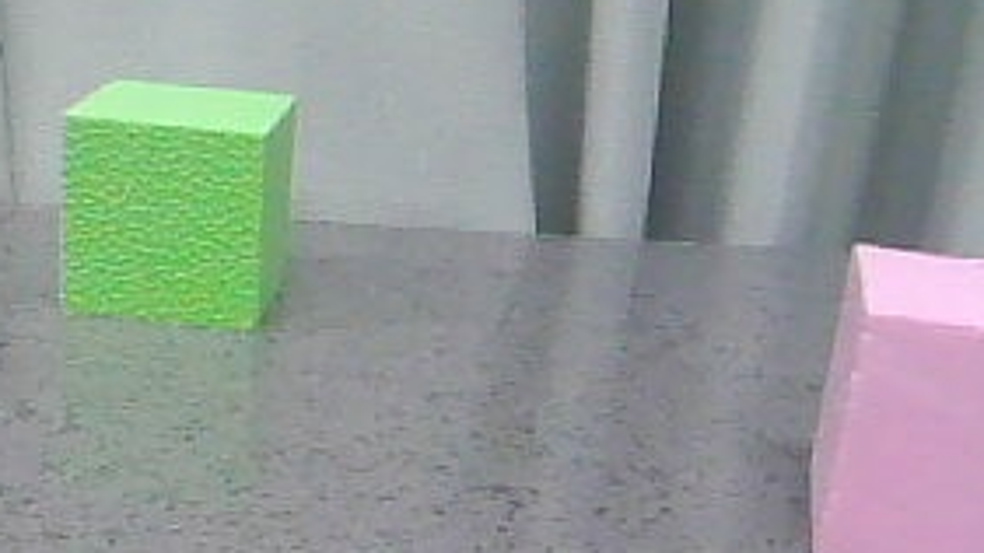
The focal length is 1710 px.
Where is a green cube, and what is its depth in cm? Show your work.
Position in the image: (176, 169)
Endpoints: (170, 320), (183, 90)
Size in the image = √((183 − 170)² + (320 − 90)²) = 230 px
Actual size ≈ 7.1 cm
Distance = focal length × actual size ÷ size in the image = 1710 × 7.1 ÷ 230 = 52.8 cm
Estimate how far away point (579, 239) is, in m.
0.641
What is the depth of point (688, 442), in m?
0.451
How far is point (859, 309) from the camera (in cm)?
37.0
